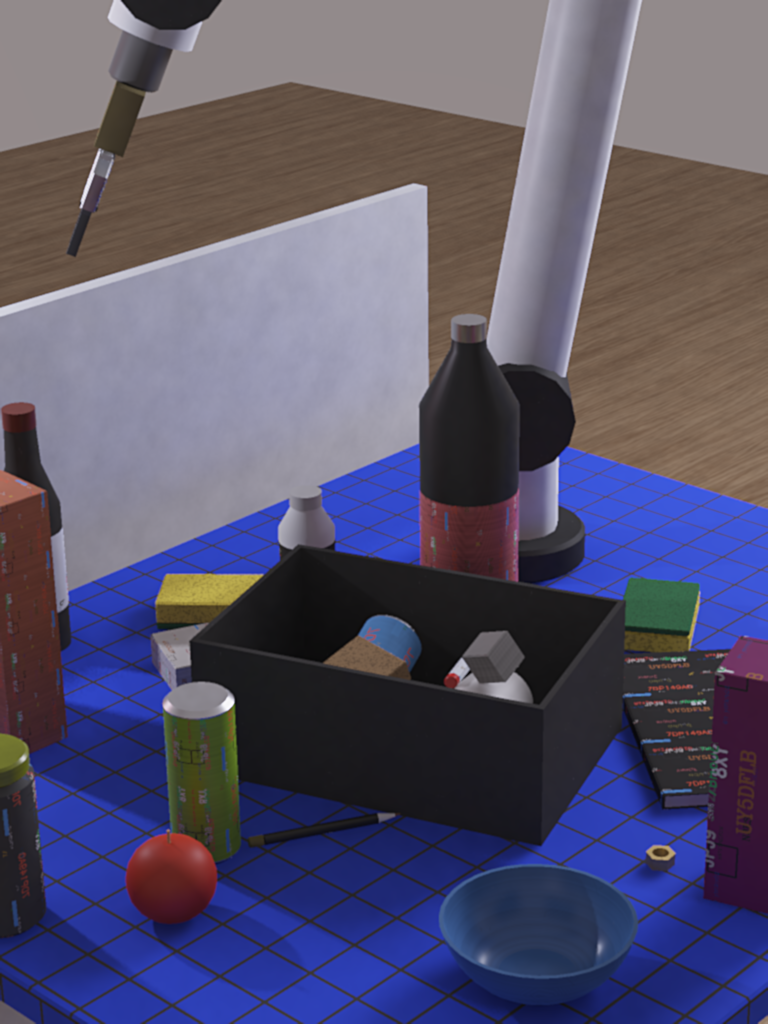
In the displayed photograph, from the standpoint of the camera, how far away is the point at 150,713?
1.855 meters

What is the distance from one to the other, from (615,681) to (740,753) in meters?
0.264

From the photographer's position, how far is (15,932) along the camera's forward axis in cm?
154.7

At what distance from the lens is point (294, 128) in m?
7.187

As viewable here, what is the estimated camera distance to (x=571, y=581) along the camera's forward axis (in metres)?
2.084

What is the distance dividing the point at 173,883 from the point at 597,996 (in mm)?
309

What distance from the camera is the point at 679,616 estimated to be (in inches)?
76.92

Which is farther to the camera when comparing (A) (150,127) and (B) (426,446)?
(A) (150,127)

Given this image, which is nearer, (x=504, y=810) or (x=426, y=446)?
(x=504, y=810)

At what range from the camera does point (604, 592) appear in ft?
6.759

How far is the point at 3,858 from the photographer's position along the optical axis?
1.520 m

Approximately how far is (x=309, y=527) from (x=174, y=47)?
45.0cm

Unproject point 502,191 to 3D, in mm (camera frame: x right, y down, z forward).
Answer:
(354, -957, 6422)

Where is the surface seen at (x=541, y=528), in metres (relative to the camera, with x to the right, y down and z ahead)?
(0.153, 0.016, 2.091)

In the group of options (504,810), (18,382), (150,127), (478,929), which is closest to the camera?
(478,929)

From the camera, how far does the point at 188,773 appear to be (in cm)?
160.0

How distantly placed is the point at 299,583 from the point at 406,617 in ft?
0.332
